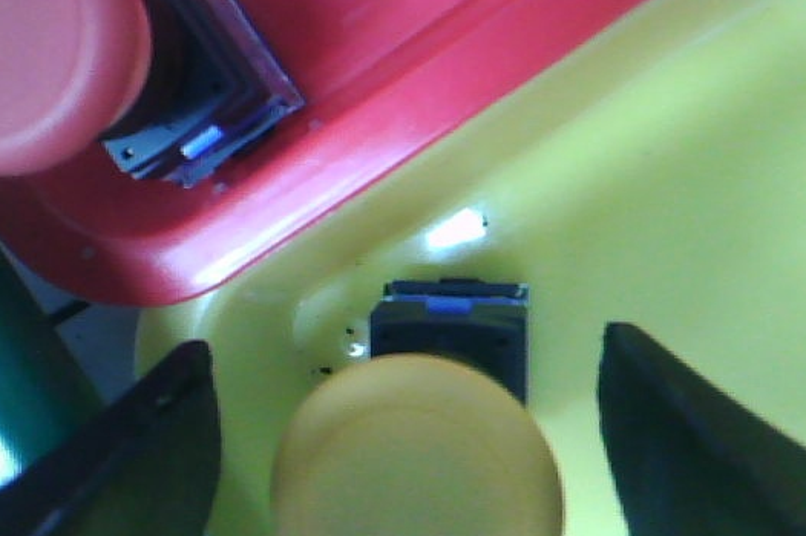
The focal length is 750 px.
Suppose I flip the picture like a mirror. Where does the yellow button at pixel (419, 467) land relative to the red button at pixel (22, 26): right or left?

left

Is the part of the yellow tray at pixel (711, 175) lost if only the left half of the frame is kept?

yes

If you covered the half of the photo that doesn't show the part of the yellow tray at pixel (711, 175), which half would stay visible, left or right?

right

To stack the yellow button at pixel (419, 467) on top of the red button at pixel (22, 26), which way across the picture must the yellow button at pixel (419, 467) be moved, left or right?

left

